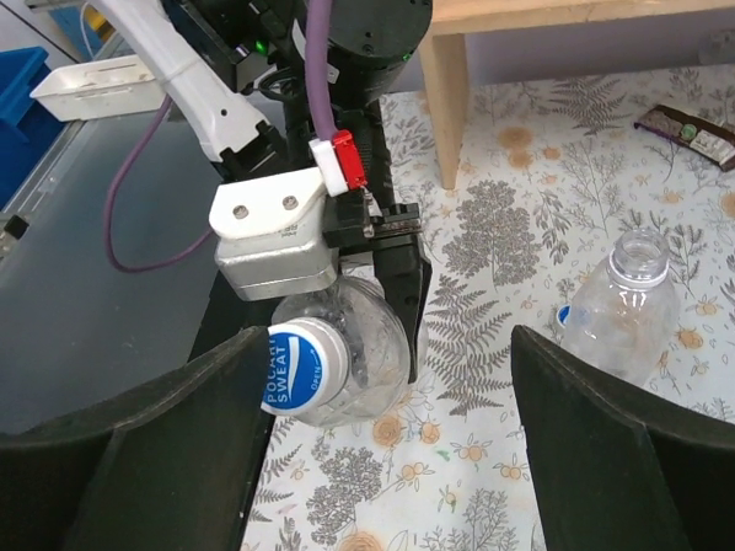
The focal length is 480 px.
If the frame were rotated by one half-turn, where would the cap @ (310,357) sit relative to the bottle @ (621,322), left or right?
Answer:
Right
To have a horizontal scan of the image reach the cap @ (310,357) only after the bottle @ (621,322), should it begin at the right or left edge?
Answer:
Right
